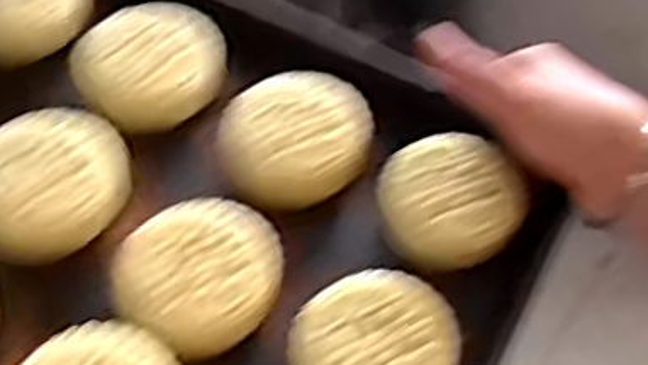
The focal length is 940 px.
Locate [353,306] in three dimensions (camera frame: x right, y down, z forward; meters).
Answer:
(0.014, 0.058, 0.439)

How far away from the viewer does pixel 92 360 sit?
1.363 ft

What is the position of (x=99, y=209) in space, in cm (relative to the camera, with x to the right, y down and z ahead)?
(-11.1, 1.4, 47.7)

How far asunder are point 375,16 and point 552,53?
159.8cm

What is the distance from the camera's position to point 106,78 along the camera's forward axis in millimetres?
530

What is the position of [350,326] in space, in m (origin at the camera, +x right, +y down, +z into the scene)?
(0.012, 0.066, 0.432)

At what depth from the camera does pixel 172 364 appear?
0.421 meters

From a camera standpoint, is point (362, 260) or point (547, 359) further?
point (547, 359)

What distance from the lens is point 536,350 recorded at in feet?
5.135

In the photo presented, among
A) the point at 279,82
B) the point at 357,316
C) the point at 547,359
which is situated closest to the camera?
the point at 357,316

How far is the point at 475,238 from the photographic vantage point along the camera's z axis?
1.567 feet

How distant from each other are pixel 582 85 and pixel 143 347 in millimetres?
248

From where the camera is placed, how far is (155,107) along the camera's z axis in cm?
52.6

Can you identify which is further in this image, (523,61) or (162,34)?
(162,34)

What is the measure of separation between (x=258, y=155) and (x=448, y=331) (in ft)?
0.458

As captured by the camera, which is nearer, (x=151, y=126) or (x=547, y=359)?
(x=151, y=126)

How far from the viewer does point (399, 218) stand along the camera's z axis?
489 mm

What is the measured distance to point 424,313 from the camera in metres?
0.438

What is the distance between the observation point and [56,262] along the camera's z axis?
0.468 metres

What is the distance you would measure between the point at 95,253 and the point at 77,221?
0.74 inches

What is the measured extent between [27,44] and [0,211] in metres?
0.112

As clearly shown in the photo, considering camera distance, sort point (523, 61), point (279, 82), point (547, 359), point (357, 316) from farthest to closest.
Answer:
point (547, 359)
point (279, 82)
point (523, 61)
point (357, 316)

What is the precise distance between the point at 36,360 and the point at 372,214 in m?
0.183
